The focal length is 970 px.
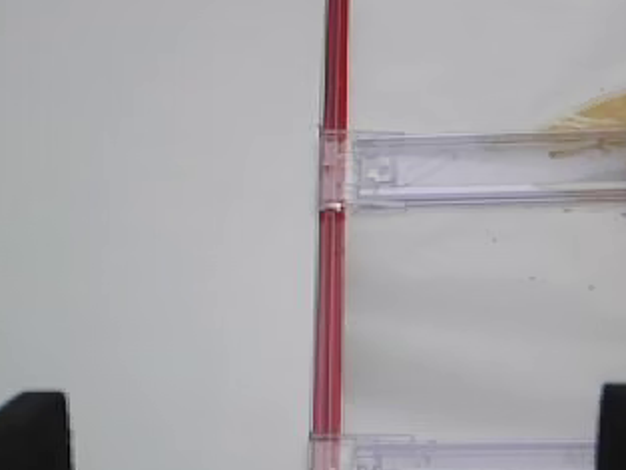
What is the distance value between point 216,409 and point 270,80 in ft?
0.52

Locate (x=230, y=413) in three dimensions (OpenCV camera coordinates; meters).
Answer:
(-0.030, 0.065, 0.354)

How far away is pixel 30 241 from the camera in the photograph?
40.4cm

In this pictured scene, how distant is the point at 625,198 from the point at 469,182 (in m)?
0.06

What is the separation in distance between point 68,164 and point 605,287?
22.9 centimetres

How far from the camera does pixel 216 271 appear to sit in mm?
387

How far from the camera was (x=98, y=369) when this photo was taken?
1.209 feet

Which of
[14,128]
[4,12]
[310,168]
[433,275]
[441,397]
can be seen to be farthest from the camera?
[4,12]

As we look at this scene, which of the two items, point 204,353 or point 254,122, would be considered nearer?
point 204,353

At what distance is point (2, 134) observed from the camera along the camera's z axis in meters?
0.44

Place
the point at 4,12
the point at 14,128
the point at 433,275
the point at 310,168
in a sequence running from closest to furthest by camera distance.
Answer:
the point at 433,275 → the point at 310,168 → the point at 14,128 → the point at 4,12

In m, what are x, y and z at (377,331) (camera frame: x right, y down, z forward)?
(0.024, 0.036, 0.366)

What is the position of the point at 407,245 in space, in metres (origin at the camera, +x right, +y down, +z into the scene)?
(0.038, 0.004, 0.385)

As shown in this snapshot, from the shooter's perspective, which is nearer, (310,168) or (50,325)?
(50,325)

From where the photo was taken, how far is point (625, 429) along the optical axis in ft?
0.35

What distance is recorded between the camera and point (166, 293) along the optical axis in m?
0.38

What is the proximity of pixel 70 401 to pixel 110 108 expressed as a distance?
0.14m

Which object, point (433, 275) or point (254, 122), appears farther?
point (254, 122)

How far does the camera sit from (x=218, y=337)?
1.217ft

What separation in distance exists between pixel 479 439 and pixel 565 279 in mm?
73

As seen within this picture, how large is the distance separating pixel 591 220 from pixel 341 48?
0.14 m

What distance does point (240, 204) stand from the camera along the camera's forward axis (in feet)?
1.32

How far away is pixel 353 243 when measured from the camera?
388 mm
